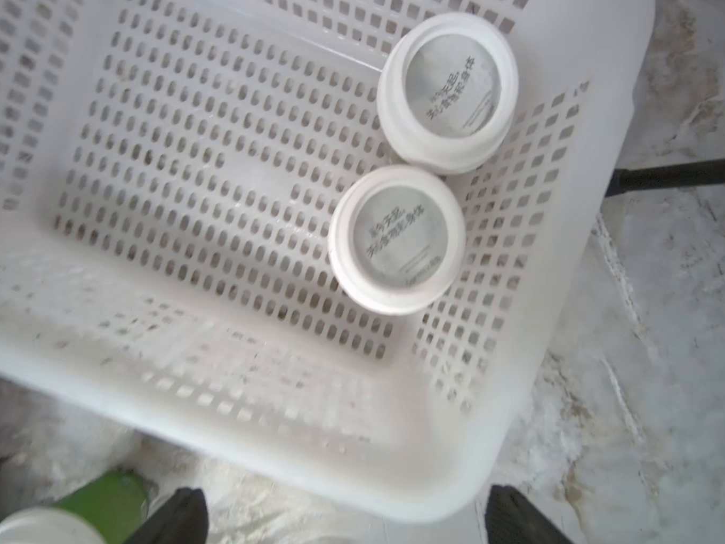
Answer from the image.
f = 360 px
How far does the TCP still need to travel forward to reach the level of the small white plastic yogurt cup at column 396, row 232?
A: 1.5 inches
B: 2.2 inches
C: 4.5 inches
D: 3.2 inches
C
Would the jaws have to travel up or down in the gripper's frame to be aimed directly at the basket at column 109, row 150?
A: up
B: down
A
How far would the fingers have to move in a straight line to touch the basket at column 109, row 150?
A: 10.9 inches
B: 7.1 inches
A
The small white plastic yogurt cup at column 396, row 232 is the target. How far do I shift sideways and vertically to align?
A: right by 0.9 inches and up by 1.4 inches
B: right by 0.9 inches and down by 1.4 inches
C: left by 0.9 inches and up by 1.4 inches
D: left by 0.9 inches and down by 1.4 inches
A
